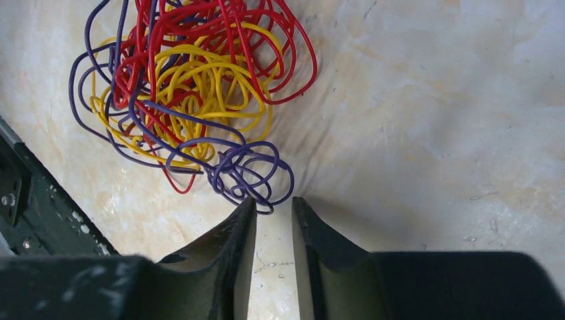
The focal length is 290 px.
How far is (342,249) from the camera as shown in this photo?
80 millimetres

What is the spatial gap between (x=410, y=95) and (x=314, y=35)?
55mm

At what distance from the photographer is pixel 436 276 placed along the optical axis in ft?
0.106

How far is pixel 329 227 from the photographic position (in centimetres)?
9.9

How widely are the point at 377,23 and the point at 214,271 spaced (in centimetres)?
12.1

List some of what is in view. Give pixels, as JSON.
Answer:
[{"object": "cables", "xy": [192, 87]}]

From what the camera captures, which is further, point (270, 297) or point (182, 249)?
point (270, 297)

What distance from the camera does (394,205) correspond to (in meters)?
0.129

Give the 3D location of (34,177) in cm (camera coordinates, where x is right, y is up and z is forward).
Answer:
(-25.5, -1.6, 29.2)

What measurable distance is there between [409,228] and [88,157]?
0.832 ft

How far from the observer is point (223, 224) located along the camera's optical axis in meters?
0.103

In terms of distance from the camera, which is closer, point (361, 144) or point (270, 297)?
point (361, 144)

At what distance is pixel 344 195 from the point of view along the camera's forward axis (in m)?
0.140

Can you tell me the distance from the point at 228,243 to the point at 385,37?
0.107m

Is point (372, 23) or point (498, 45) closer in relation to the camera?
point (498, 45)

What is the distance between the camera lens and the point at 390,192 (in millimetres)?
130

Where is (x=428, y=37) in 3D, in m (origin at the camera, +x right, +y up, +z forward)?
(0.060, 0.051, 0.117)

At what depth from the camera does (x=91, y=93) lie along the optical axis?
0.234 metres
